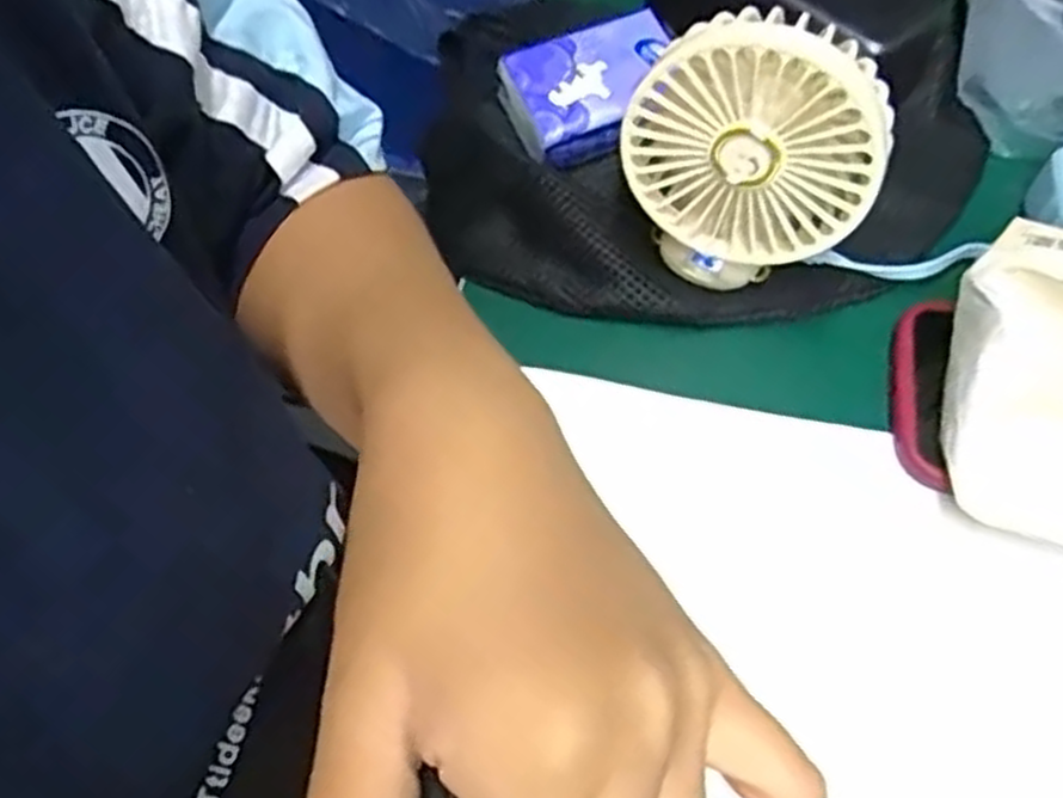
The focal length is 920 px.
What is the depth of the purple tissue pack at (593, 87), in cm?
41.1
